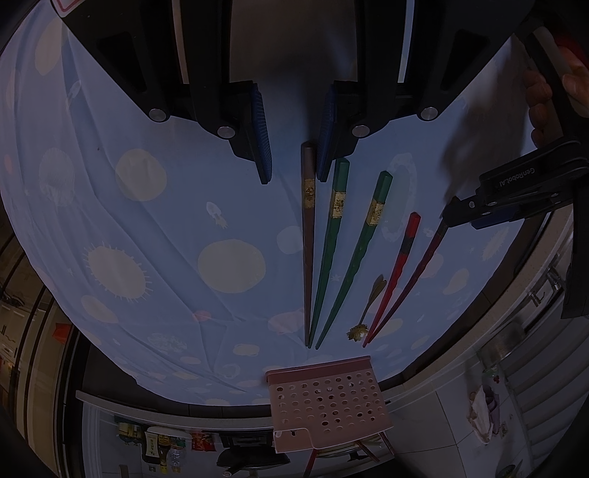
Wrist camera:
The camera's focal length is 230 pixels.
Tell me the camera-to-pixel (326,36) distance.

84 mm.

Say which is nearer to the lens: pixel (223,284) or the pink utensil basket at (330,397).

Pixel (223,284).

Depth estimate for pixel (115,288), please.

159 mm.

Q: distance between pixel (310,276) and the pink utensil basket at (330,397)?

246 mm.

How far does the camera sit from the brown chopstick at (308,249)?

165 mm.

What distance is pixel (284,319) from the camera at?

216 mm.

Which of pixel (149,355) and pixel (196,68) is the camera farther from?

Pixel (149,355).

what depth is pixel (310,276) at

183 mm.

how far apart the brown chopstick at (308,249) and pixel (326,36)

139 mm.

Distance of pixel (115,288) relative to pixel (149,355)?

158 mm.

